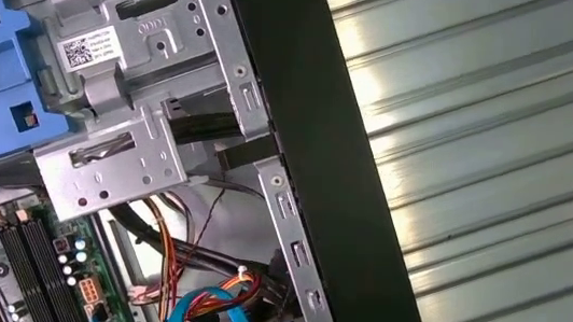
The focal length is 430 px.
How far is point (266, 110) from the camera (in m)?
0.179
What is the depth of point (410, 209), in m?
0.358
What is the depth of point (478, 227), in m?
0.361
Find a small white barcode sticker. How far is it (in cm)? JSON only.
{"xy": [89, 49], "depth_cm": 18.0}
